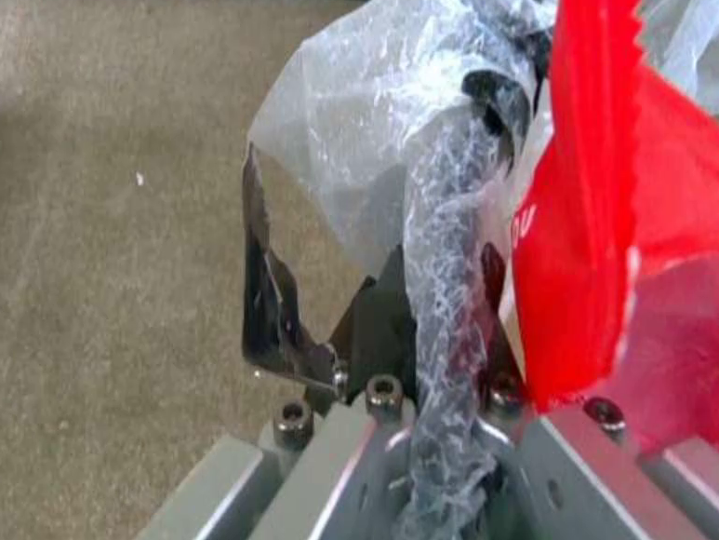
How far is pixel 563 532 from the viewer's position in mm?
81

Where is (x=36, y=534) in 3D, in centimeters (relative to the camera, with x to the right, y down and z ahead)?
(-23.4, 14.5, 33.1)

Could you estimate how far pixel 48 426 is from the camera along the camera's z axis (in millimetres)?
374

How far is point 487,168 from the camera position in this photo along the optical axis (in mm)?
115

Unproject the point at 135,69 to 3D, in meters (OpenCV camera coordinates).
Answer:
(-0.308, -0.207, 0.640)

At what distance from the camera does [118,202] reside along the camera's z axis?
0.511 m

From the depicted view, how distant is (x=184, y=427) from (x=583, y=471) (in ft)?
1.214

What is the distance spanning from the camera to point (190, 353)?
0.424 m

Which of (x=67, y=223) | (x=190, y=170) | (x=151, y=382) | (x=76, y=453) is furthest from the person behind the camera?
(x=190, y=170)

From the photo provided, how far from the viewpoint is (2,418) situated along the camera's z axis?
37.3 cm

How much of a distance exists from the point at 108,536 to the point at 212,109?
41.8cm

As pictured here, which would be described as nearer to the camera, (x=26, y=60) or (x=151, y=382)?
(x=151, y=382)

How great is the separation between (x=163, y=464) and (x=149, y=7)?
57.9 cm

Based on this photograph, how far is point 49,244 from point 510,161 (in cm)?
49.9

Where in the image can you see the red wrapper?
(634, 254)

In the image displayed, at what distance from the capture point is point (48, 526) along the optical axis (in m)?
0.335

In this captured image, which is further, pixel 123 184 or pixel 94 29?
pixel 94 29

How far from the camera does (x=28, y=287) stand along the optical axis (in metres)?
0.441
